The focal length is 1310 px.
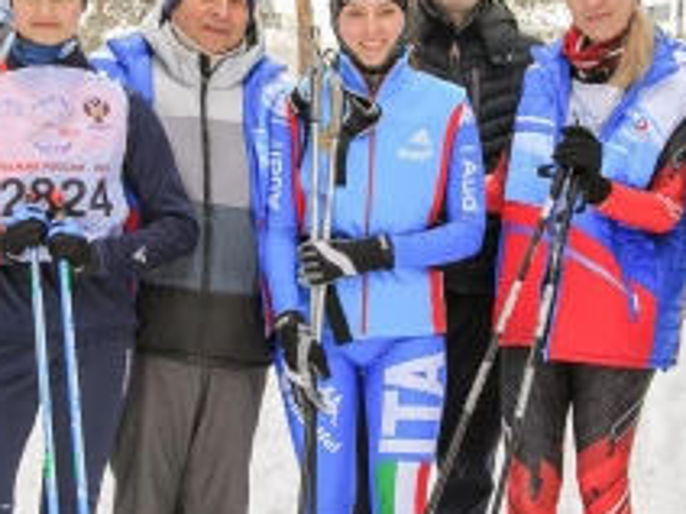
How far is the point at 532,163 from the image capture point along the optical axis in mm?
3986

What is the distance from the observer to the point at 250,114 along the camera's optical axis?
3914mm

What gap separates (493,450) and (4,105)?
202 centimetres

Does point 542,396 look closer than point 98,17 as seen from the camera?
Yes

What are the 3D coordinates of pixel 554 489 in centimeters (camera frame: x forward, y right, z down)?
(398, 64, 71)

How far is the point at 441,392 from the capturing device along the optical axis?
12.6ft

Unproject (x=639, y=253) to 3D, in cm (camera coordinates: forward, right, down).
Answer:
(388, 85, -1)

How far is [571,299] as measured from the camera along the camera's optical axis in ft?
12.7

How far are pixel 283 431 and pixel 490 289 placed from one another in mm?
2848

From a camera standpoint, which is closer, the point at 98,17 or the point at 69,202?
the point at 69,202

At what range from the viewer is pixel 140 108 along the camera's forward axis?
12.2 ft

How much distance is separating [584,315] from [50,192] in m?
1.56

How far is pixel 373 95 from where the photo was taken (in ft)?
12.7

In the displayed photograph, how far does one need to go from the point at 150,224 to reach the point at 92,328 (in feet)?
1.09

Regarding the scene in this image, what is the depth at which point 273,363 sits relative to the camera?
159 inches

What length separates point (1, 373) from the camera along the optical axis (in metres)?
3.50

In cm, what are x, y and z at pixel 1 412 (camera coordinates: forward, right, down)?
(350, -93, 42)

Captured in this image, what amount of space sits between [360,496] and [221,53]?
141cm

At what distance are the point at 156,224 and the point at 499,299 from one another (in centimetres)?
110

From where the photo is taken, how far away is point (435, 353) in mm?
3830
